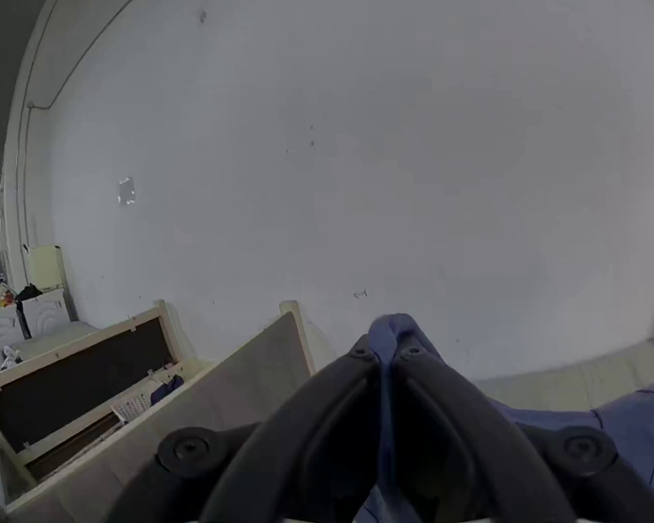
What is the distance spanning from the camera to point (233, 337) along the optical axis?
125.5 centimetres

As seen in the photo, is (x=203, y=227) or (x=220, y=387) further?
(x=203, y=227)

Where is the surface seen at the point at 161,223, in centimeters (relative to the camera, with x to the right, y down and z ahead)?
(-85.3, -16.0, 128.2)

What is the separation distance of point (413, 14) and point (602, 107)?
73.5cm

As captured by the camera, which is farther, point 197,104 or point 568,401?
point 197,104

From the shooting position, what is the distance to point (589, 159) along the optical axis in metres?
0.561

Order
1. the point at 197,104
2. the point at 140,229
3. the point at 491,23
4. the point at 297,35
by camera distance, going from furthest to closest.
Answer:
the point at 140,229 → the point at 197,104 → the point at 297,35 → the point at 491,23

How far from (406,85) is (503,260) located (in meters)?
0.646

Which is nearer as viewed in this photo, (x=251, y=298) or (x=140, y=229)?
(x=251, y=298)

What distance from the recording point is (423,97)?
72.7 centimetres

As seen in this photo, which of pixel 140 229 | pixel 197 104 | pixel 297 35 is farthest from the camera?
pixel 140 229

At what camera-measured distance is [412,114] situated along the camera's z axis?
0.755m

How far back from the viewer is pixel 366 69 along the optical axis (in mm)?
769

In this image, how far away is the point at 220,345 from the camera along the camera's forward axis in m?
1.307

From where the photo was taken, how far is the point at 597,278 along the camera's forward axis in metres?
0.636

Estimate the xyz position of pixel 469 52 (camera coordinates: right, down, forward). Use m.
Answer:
(0.425, -0.660, 0.628)

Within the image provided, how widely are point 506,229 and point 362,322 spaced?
58.3 cm

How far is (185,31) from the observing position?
1018 millimetres

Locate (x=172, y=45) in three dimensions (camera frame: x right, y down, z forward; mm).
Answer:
(-907, -1082, 1064)

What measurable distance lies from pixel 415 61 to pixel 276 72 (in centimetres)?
52.2

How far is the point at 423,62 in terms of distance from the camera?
2.279 ft

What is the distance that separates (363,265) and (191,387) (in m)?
0.639

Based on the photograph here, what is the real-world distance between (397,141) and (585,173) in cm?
63.7
